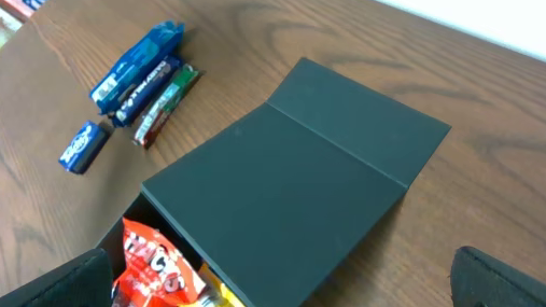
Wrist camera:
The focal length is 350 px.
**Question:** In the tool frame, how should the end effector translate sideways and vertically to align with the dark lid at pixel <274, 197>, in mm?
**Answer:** 4mm to the left; 117mm down

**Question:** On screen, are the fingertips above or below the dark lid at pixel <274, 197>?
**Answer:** below

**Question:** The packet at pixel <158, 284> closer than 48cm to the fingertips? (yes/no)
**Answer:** yes

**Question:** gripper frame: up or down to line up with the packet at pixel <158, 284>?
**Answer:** down

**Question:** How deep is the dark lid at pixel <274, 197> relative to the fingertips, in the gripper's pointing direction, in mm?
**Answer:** 223mm

